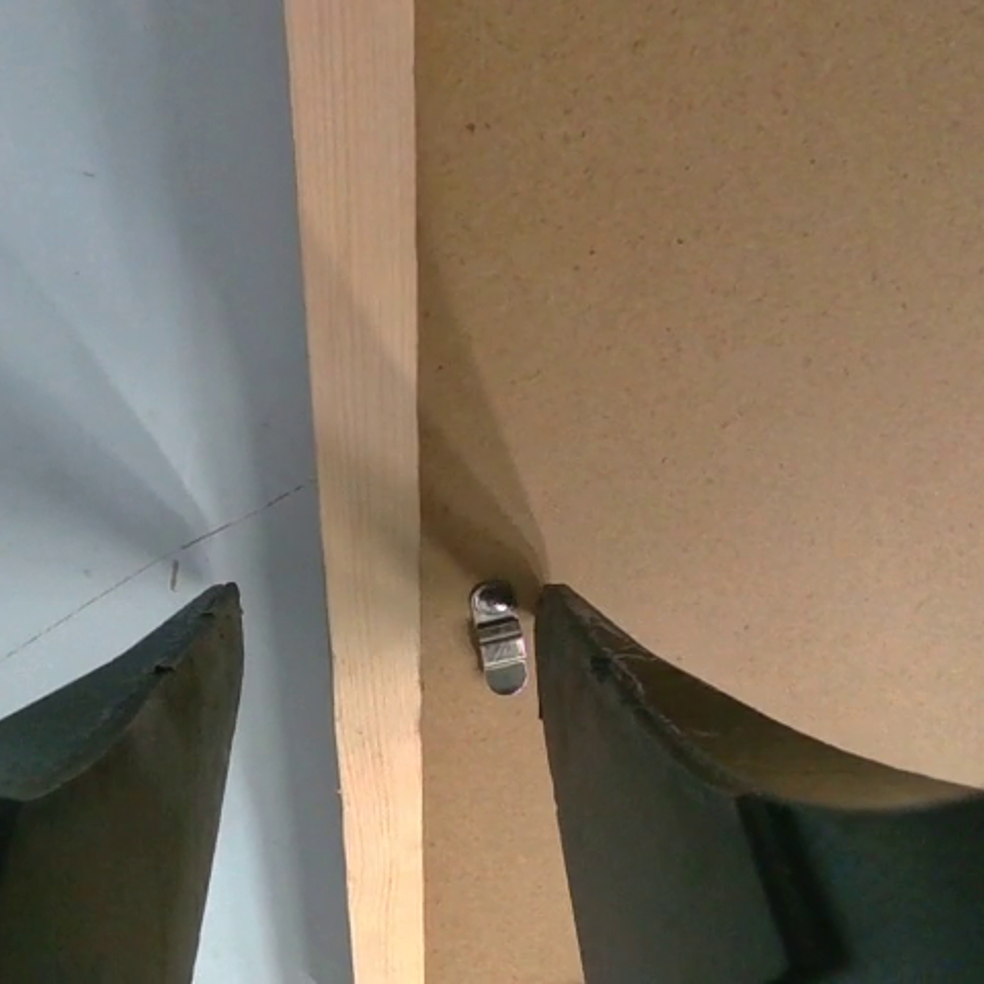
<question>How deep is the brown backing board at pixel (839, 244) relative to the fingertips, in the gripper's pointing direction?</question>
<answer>about 2.9 cm</answer>
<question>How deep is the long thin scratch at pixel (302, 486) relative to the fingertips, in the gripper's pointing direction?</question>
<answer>about 1.5 cm</answer>
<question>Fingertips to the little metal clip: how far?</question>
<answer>about 2.4 cm</answer>
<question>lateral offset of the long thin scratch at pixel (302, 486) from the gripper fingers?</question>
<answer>left: 1.4 cm</answer>
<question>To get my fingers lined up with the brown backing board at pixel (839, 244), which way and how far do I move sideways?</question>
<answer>right: 6.7 cm</answer>
